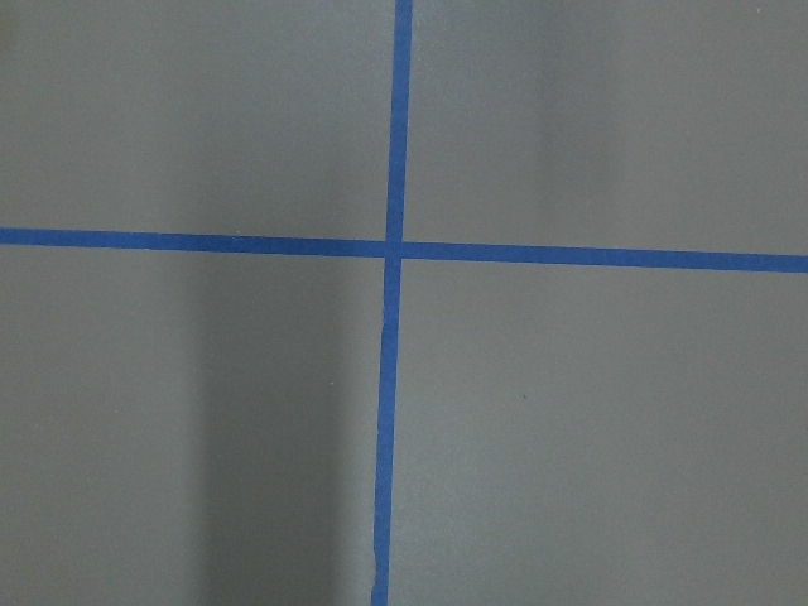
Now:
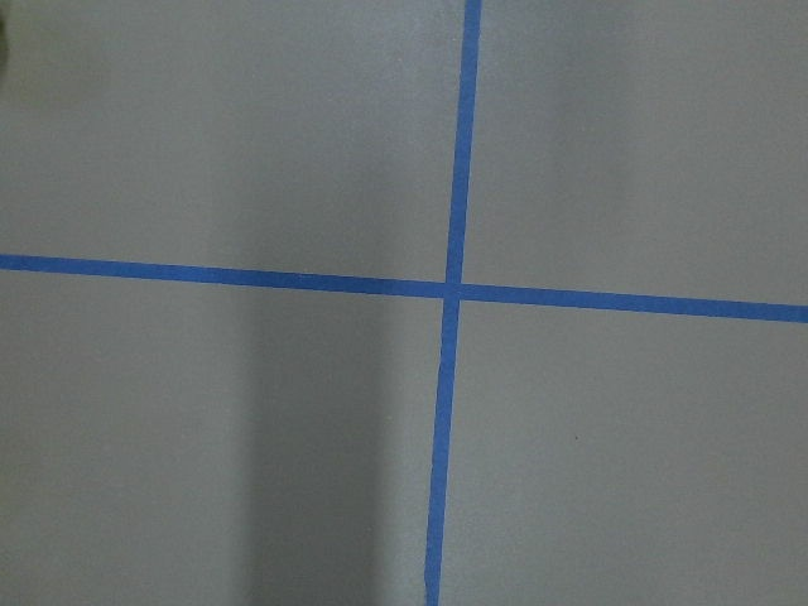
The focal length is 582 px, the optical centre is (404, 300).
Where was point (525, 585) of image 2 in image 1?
[477, 550]
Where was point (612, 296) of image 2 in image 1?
[559, 249]
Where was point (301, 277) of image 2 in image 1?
[234, 239]
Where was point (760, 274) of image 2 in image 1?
[711, 222]
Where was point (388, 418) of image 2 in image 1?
[331, 384]
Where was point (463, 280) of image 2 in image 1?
[404, 238]
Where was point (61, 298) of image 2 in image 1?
out of view
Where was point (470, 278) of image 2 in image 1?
[411, 235]
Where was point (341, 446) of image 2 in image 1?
[283, 414]
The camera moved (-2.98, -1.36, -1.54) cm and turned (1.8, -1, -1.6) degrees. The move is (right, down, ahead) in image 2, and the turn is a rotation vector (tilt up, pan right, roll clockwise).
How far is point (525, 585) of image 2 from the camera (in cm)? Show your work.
In image 1: (477, 550)
Lens distortion: small
Corrected for the turn = (477, 550) rotated by (-1.8, 1, 1.6) degrees = (481, 575)
Shift in x = 481 - 525 = -44 px
Pixels from centre = 481 - 404 = 77 px
Depth = (focal length * move right - pixels from centre * move ahead) / shift = (582 * (-2.98) - 77 * (-1.54)) / (-44) = (-1734.36 - (-118.58)) / (-44) = -1615.78 / (-44) = 36.7 cm
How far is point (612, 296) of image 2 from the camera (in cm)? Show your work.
In image 1: (559, 249)
Lens distortion: small
Corrected for the turn = (559, 249) rotated by (-1.8, 1, 1.6) degrees = (571, 272)
Shift in x = 571 - 612 = -41 px
Pixels from centre = 571 - 404 = 167 px
Depth = (focal length * move right - pixels from centre * move ahead) / shift = (582 * (-2.98) - 167 * (-1.54)) / (-41) = (-1734.36 - (-257.18)) / (-41) = -1477.18 / (-41) = 36.0 cm
